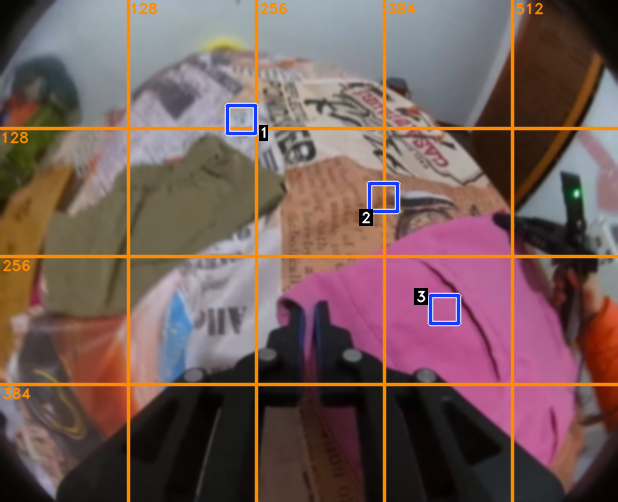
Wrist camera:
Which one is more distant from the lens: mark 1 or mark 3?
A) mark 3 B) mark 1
B) mark 1
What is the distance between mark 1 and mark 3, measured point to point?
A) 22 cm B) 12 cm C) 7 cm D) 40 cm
D) 40 cm
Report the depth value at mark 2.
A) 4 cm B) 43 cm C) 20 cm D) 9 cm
C) 20 cm
